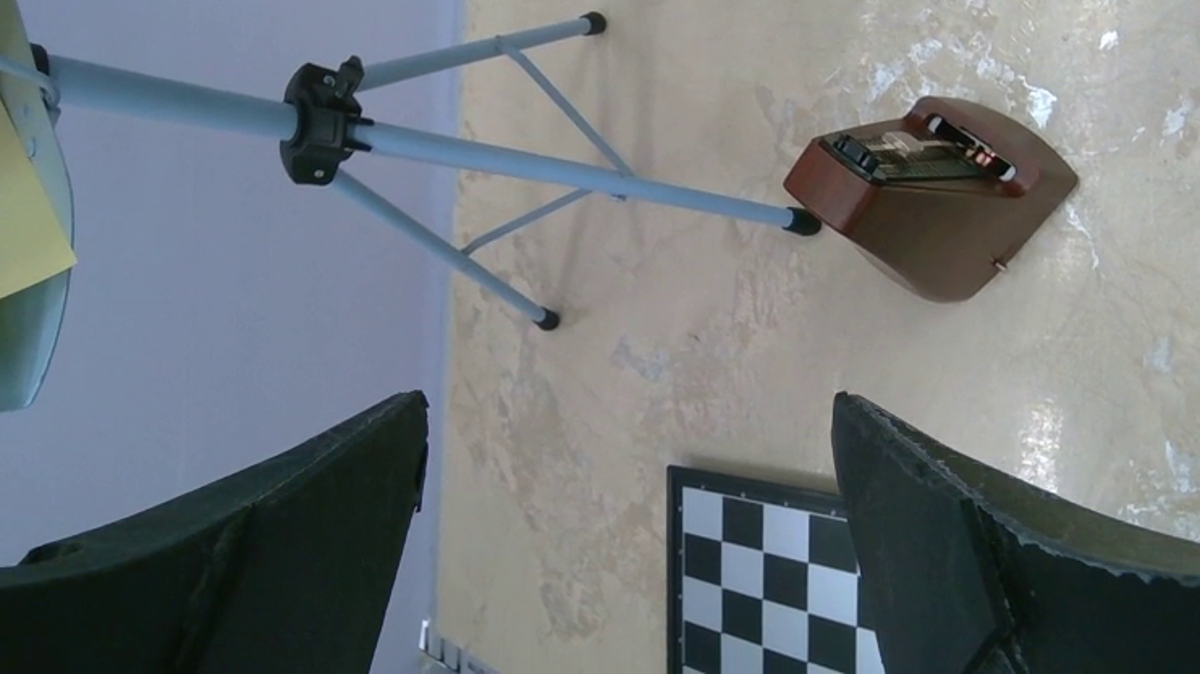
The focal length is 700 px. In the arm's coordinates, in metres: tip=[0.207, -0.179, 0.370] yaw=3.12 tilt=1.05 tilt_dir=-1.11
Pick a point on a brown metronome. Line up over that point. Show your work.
Brown metronome: pixel (937, 185)
Going straight down, the gripper lands at: (1004, 347)
Error right in the picture ≈ 0.003 m
Error up in the picture ≈ 0.078 m
Picture right, in the arm's axes = (cos(yaw), sin(yaw)) = (cos(3.12), sin(3.12)) = (-1.000, 0.022)
Picture up, in the arm's axes = (-sin(yaw), cos(yaw)) = (-0.022, -1.000)
Move = error right * picture right + error up * picture up = 0.003 * (-1.000, 0.022) + 0.078 * (-0.022, -1.000) = (-0.005, -0.078) m
Target = tip + move = (0.207, -0.179) + (-0.005, -0.078) = (0.202, -0.257) m
Length of the move = sqrt((-0.005)^2 + (-0.078)^2) = 0.078 m
Lined up before the move (within 0.02 m)? 0.078 >= 0.02, so no
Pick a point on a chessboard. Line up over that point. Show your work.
Chessboard: pixel (770, 613)
Going straight down, the gripper lands at: (1004, 347)
Error right in the picture ≈ -0.154 m
Error up in the picture ≈ -0.198 m
Picture right, in the arm's axes = (cos(yaw), sin(yaw)) = (cos(3.12), sin(3.12)) = (-1.000, 0.022)
Picture up, in the arm's axes = (-sin(yaw), cos(yaw)) = (-0.022, -1.000)
Move = error right * picture right + error up * picture up = -0.154 * (-1.000, 0.022) + (-0.198) * (-0.022, -1.000) = (0.158, 0.195) m
Target = tip + move = (0.207, -0.179) + (0.158, 0.195) = (0.365, 0.016) m
Length of the move = sqrt(0.158^2 + 0.195^2) = 0.251 m
Lined up before the move (within 0.02 m)? 0.251 >= 0.02, so no
